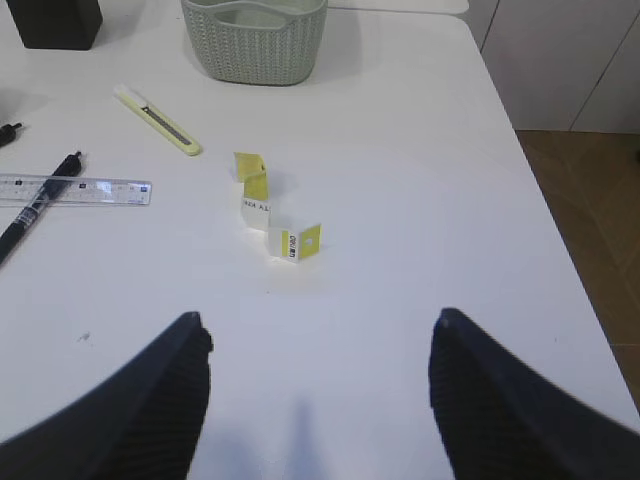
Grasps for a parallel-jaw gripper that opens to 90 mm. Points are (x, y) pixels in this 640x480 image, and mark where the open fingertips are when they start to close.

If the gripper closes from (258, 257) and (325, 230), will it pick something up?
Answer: Yes

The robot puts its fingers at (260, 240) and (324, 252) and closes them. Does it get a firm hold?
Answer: No

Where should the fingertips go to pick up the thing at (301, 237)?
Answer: [[245, 244], [338, 254]]

